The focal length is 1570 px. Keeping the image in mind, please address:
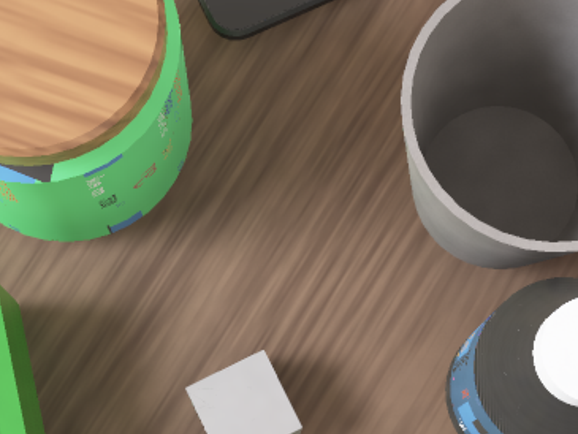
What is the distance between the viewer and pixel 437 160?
0.573 m

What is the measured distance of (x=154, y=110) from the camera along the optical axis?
47.7cm

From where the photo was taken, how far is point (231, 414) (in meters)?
0.527

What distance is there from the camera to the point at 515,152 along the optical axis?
574 millimetres

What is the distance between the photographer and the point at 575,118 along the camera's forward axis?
55.8 cm

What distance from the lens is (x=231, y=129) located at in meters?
0.578

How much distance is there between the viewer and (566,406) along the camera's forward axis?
0.452 metres

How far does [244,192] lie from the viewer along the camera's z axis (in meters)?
0.573

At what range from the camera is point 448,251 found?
1.856ft
